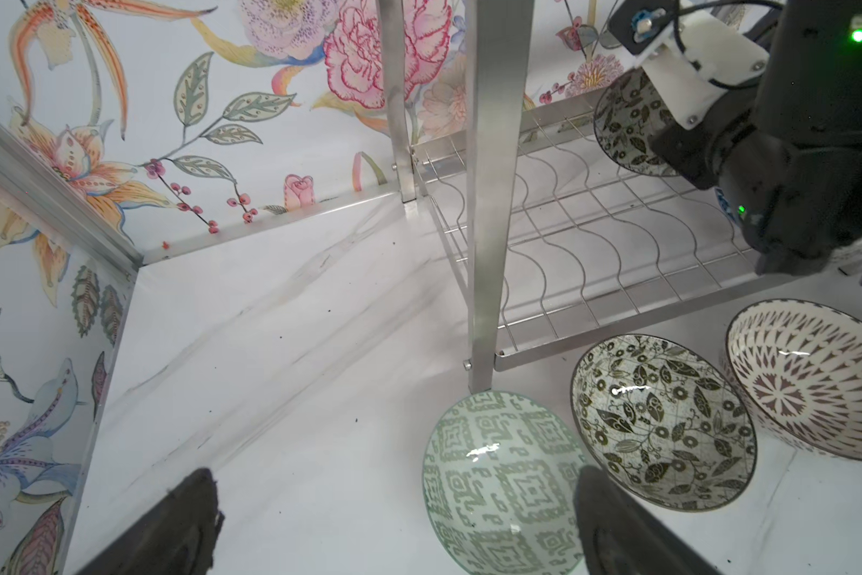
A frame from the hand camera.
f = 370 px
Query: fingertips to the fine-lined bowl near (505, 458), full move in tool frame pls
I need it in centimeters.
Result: Right: 9.3 cm, down: 17.4 cm and forward: 14.9 cm
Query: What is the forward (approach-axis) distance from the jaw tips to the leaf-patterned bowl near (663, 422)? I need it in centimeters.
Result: About 15.6 cm
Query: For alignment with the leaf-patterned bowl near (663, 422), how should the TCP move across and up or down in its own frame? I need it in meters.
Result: Right: 0.222 m and down: 0.144 m
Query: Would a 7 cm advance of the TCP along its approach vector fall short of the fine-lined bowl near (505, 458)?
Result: Yes
